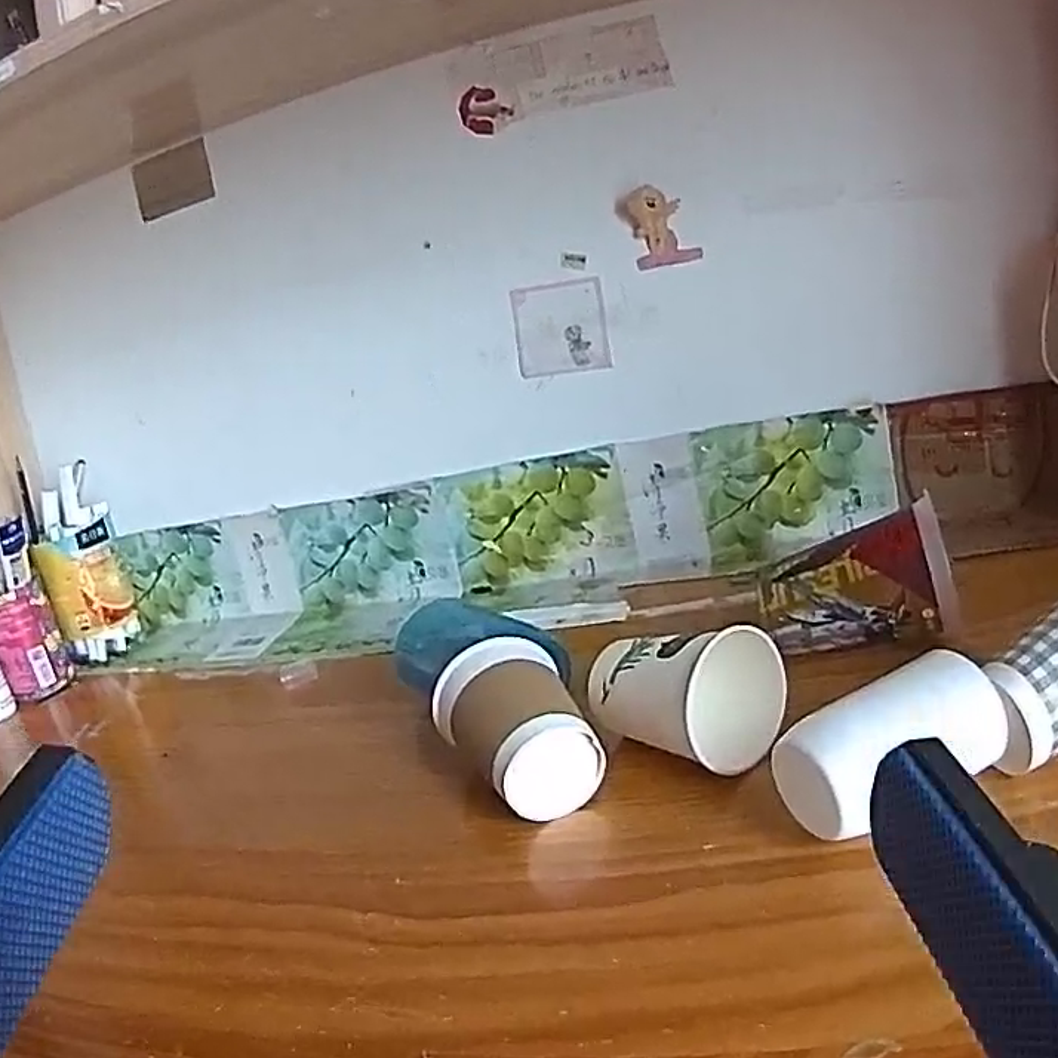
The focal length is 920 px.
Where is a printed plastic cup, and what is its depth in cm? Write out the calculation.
Pixel: (706, 697)
Edges: (686, 636), (686, 757)
Size in the image = 757 − 636 = 121 px
Real size ≈ 5.7 cm
Depth = focal length × real size ÷ size in the image = 920 × 5.7 ÷ 121 = 43.3 cm
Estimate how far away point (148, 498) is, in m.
0.84
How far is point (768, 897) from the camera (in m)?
0.33
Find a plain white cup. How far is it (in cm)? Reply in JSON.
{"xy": [937, 697], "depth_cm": 34.1}
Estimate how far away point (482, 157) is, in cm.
67.8
